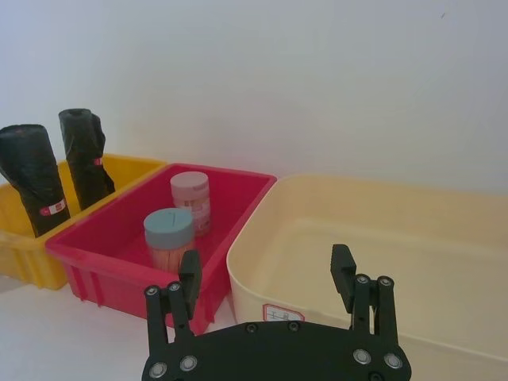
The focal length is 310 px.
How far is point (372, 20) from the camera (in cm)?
38.8
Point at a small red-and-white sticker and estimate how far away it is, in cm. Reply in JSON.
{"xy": [272, 313], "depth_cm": 23.3}
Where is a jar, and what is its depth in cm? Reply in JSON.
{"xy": [168, 226], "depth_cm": 29.8}
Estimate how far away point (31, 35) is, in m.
0.573
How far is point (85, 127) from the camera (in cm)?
41.3
